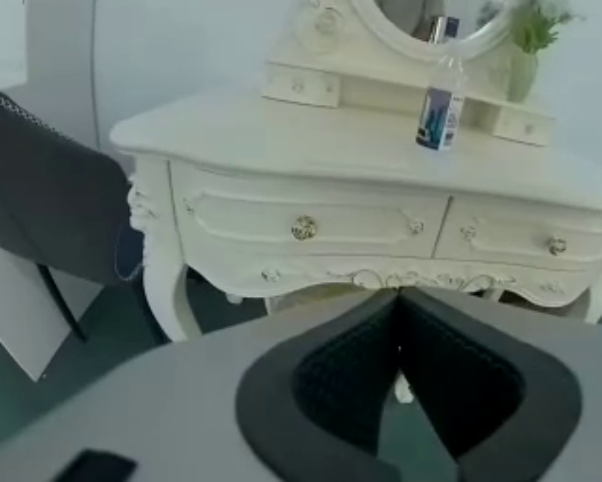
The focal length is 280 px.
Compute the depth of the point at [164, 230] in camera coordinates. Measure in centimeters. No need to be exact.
46
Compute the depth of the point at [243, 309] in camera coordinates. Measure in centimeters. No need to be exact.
108
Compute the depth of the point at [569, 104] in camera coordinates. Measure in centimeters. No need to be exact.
51
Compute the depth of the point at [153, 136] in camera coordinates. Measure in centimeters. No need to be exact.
37
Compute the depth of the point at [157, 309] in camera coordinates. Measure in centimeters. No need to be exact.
58
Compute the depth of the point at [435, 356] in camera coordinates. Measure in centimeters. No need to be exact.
9
